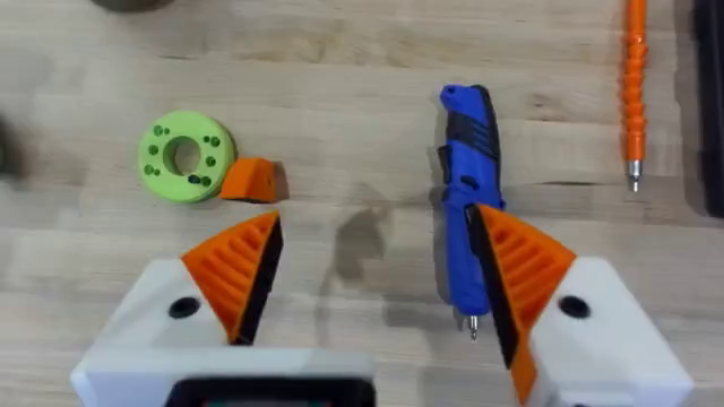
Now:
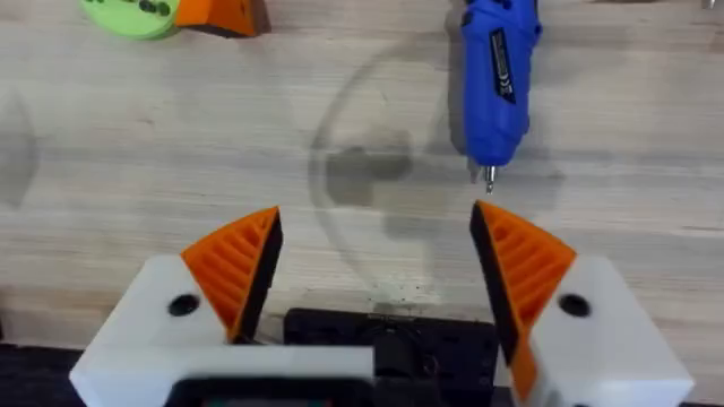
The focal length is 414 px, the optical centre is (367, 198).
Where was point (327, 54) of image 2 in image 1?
[334, 218]
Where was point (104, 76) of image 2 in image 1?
[145, 230]
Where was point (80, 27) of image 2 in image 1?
[134, 192]
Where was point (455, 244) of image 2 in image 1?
[446, 391]
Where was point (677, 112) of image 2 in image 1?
[627, 270]
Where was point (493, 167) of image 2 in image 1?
[475, 317]
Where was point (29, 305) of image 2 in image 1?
out of view
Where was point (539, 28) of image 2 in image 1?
[502, 203]
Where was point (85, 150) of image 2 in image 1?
[113, 293]
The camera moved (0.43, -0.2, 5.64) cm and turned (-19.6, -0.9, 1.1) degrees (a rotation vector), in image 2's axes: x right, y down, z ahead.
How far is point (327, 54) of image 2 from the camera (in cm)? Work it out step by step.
In image 1: (334, 218)
Lens distortion: small
With the camera's turn undone = (334, 218) rotated by (19.6, 0.9, -1.1) degrees = (338, 73)
Parallax in y = 73 - 54 = 19 px
Pixels from centre = 73 - 198 = -125 px
Depth = (focal length * move down - pixels from centre * move ahead) / parallax = (414 * (-0.2) - (-125) * 5.64) / 19 = (-82.8 - (-705)) / 19 = 622.2 / 19 = 32.7 cm
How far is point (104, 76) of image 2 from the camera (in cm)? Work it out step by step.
In image 1: (145, 230)
Lens distortion: small
With the camera's turn undone = (145, 230) rotated by (19.6, 0.9, -1.1) degrees = (146, 90)
Parallax in x = 146 - 104 = 42 px
Pixels from centre = 146 - 367 = -221 px
Depth = (focal length * move right - pixels from centre * move ahead) / parallax = (414 * 0.43 - (-221) * 5.64) / 42 = (178.02 - (-1246.44)) / 42 = 1424.46 / 42 = 33.9 cm
